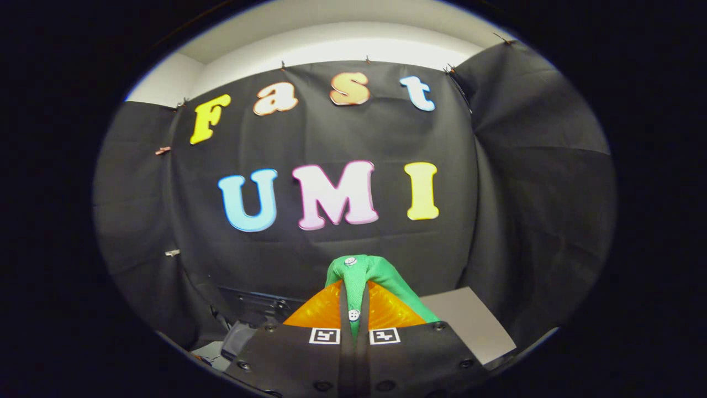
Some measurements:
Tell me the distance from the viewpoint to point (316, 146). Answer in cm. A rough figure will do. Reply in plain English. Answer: Maybe 72 centimeters.
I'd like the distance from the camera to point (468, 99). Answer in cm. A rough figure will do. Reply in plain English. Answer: Point (468, 99) sits about 71 centimeters away.
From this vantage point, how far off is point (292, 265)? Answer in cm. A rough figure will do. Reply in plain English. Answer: It's 76 centimeters away.
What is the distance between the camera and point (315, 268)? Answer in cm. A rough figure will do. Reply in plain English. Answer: Approximately 77 centimeters.
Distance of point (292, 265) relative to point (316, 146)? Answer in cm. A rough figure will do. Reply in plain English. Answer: Roughly 62 centimeters.
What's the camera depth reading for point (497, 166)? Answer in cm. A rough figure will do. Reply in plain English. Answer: Roughly 64 centimeters from the viewpoint.
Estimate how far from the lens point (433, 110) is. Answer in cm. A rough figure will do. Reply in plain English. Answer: Roughly 76 centimeters.
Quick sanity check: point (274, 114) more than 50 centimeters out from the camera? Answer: yes
